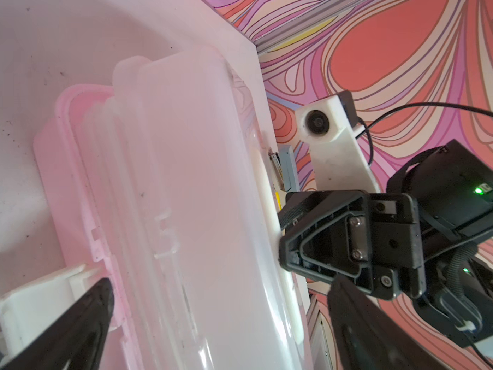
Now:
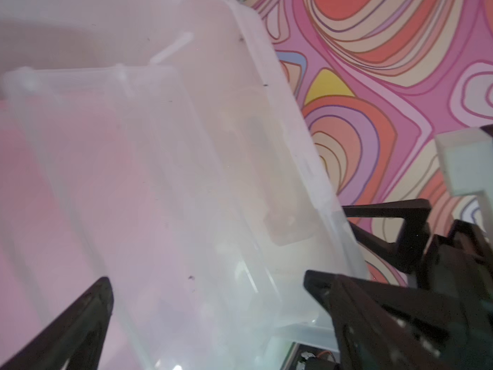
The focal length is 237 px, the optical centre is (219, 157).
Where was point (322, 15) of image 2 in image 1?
[335, 83]
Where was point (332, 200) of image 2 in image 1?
moved
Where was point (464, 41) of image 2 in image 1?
[442, 133]
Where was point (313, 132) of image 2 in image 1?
[311, 178]
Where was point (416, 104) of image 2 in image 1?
hidden
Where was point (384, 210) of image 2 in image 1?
moved
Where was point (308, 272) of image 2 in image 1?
moved
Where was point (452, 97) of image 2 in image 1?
hidden
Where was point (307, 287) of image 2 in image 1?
moved
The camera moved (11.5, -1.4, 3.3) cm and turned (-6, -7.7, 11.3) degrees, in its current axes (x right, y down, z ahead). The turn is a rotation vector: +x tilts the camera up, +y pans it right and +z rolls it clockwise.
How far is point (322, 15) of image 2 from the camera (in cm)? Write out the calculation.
In image 1: (335, 83)
Lens distortion: small, but non-square pixels can throw off triangulation
Estimated depth ≈ 55.2 cm
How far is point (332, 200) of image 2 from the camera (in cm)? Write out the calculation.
In image 1: it moved, so can't triangulate
Estimated depth ≈ 18.7 cm
